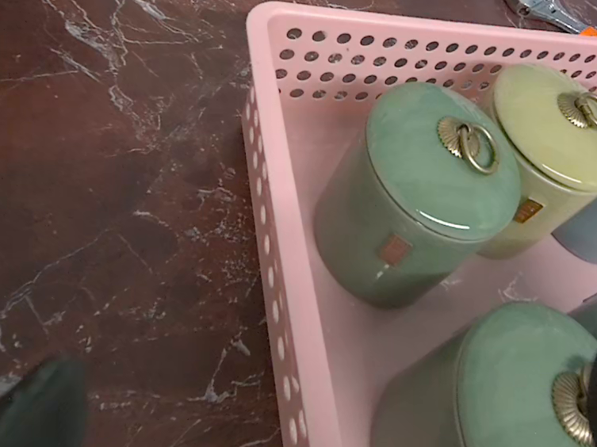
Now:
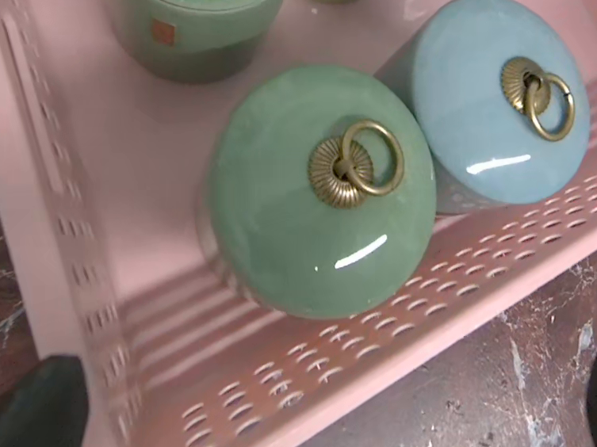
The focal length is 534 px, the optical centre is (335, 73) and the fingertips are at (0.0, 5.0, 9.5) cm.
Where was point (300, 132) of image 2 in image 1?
[542, 361]
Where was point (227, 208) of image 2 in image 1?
[476, 425]
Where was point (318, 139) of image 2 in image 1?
[556, 372]
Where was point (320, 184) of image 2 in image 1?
[564, 417]
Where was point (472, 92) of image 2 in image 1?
out of view
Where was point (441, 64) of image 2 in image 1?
out of view
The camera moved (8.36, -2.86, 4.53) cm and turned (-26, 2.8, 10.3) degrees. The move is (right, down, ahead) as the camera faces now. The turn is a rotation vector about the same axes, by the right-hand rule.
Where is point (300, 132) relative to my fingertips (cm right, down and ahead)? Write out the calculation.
Match in image 1: (542, 361)
Lens distortion: small
Corrected for the turn = (542, 361) rotated by (26, -2.8, -10.3) degrees = (514, 61)
Shift in x = 514 - 300 = 214 px
Pixels from centre = 514 - 335 = 179 px
Depth = (focal length · move right - pixels from centre · move ahead) / shift = (534 · 8.36 - 179 · 4.53) / 214 = (4464.24 - 810.87) / 214 = 3653.37 / 214 = 17.1 cm
Right of the camera = (x - centre x) · depth / focal length = (300 - 335) · 17.1 / 534 = -1.1 cm
Down from the camera = (y - centre y) · depth / focal length = (132 - 73) · 17.1 / 534 = 1.9 cm
Offset = (right, down, depth) - fingertips = (-1.1, 1.9, 17.1) - (0.0, 5.0, 9.5) = (-1.1, -3.1, 7.6) cm
Would closing now pinch that exact spot? no
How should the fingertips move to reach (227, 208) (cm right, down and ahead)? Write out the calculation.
Match in image 1: (476, 425)
Lens distortion: small
Corrected for the turn = (476, 425) rotated by (26, -2.8, -10.3) degrees = (460, 119)
Shift in x = 460 - 227 = 233 px
Pixels from centre = 460 - 335 = 125 px
Depth = (focal length · move right - pixels from centre · move ahead) / shift = (534 · 8.36 - 125 · 4.53) / 233 = (4464.24 - 566.25) / 233 = 3897.99 / 233 = 16.7 cm
Right of the camera ≈ -3.4 cm
Down from the camera ≈ 4.0 cm
Offset = (right, down, depth) - fingertips = (-3.4, 4.0, 16.7) - (0.0, 5.0, 9.5) = (-3.4, -1.0, 7.2) cm
Would closing now pinch that exact spot? no
